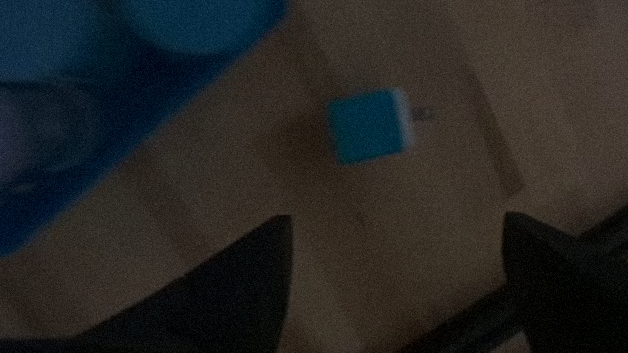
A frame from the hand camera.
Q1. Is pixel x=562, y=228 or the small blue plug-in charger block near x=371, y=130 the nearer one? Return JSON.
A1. {"estimate": "small blue plug-in charger block near x=371, y=130"}

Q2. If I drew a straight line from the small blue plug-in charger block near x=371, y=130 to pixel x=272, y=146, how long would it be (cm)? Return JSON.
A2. {"estimate_cm": 5.6}

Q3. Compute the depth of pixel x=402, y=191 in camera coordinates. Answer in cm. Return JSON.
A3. {"estimate_cm": 27.9}

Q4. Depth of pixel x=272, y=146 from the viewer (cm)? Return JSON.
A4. {"estimate_cm": 26.6}

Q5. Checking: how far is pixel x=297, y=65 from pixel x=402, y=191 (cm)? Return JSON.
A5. {"estimate_cm": 9.4}

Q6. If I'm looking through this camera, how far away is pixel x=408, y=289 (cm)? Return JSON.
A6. {"estimate_cm": 28.8}

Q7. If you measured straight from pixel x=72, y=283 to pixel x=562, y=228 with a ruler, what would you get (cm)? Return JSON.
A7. {"estimate_cm": 28.7}

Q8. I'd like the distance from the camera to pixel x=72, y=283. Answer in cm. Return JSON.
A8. {"estimate_cm": 26.2}

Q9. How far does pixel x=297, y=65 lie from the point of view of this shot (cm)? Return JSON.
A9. {"estimate_cm": 26.1}

